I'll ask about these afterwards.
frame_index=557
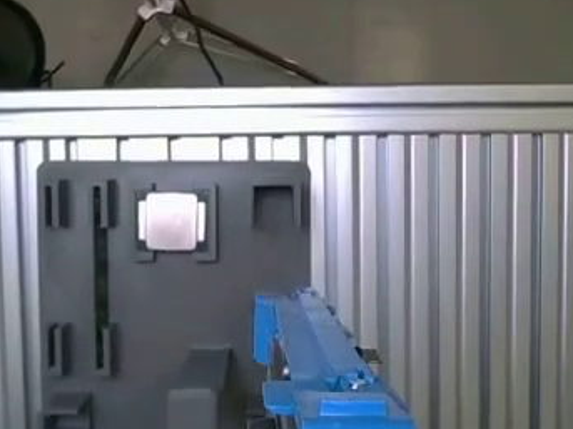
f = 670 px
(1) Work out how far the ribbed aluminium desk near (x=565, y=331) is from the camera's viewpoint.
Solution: approximately 51.9 centimeters
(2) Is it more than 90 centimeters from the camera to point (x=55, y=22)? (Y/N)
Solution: Y
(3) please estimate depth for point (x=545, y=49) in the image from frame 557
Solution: approximately 133.5 centimeters
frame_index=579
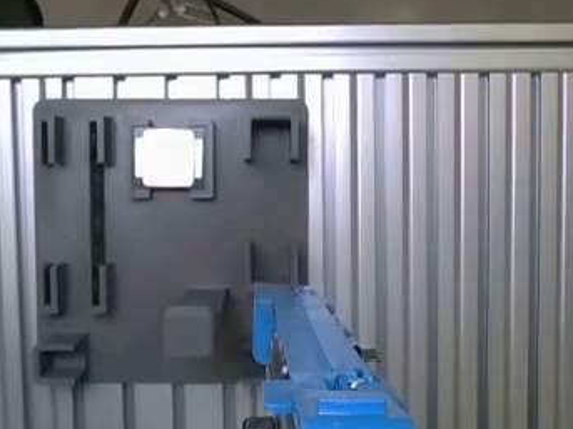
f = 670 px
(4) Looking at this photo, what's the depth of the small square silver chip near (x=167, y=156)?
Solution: approximately 48.2 centimeters
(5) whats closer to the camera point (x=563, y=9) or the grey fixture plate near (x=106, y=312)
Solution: the grey fixture plate near (x=106, y=312)
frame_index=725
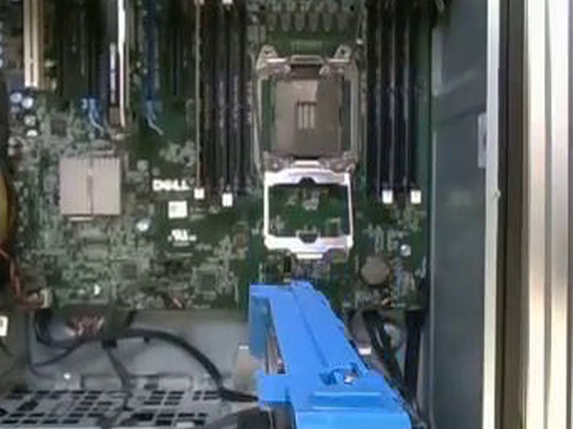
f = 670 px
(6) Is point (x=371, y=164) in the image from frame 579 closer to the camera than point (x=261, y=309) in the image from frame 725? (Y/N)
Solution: N
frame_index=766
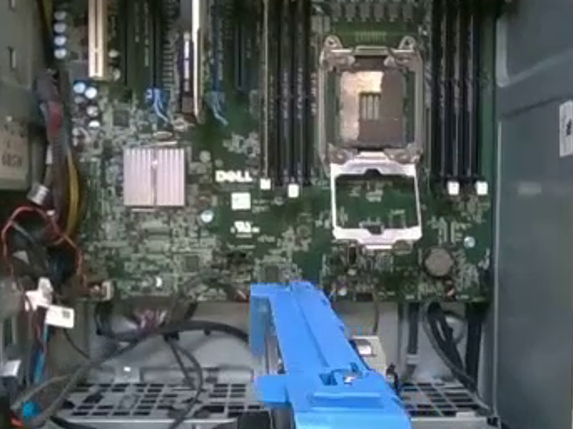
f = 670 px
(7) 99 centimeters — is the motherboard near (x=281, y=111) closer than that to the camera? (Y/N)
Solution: Y
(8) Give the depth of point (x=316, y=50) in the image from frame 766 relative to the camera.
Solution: approximately 49.0 centimeters
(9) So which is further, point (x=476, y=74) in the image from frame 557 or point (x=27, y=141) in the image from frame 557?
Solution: point (x=476, y=74) in the image from frame 557
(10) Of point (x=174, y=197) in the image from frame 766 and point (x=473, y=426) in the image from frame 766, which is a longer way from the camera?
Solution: point (x=174, y=197) in the image from frame 766
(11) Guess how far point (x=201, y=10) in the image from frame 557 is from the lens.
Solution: approximately 129.1 centimeters
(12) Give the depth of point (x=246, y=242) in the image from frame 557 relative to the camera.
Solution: approximately 49.9 centimeters
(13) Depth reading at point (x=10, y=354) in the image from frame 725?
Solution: approximately 46.7 centimeters
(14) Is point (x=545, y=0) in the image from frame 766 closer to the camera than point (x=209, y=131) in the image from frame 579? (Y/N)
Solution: Y
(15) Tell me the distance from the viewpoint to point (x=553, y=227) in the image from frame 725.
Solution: approximately 53.3 centimeters
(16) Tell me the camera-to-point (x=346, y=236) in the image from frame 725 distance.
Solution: approximately 46.9 centimeters
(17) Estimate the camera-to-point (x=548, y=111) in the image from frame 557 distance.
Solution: approximately 52.4 centimeters
